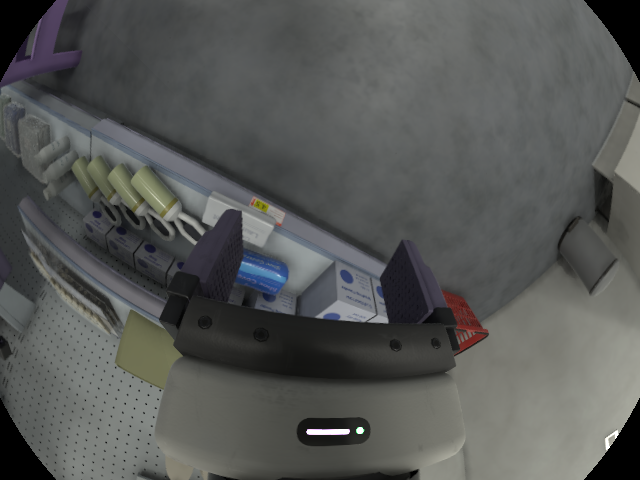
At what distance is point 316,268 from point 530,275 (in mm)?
1270

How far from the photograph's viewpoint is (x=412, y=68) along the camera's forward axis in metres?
0.338

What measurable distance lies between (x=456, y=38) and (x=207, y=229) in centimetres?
74.8

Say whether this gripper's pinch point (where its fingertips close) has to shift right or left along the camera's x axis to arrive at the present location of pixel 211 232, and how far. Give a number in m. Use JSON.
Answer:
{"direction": "left", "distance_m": 0.052}

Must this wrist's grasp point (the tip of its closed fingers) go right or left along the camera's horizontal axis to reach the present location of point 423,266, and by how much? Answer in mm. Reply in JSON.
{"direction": "right", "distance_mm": 57}

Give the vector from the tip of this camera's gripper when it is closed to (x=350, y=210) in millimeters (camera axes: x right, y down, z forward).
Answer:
(85, -87, 457)

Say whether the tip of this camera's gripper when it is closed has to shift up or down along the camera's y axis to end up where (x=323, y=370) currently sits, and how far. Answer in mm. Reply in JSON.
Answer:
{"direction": "down", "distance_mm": 31}

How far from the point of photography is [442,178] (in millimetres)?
511

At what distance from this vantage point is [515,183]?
49.0 centimetres

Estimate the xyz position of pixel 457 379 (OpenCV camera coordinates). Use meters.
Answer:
(0.927, 0.940, 1.023)

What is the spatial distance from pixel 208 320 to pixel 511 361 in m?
1.545

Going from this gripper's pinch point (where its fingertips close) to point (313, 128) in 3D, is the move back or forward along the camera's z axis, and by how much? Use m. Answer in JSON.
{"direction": "forward", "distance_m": 0.315}

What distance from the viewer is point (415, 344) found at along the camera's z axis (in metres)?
0.063

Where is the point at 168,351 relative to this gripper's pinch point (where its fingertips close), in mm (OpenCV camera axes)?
(-237, 170, 115)

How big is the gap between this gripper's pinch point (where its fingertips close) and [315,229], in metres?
0.363

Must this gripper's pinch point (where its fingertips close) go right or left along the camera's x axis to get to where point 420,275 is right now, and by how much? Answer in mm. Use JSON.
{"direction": "right", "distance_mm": 53}

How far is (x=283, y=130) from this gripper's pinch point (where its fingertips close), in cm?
41.8

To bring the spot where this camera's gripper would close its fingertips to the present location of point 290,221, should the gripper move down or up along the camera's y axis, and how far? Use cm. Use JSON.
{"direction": "up", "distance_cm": 4.6}

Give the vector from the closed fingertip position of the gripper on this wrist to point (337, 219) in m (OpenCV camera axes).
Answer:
(0.050, -0.064, 0.477)

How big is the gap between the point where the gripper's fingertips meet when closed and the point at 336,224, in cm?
49.3
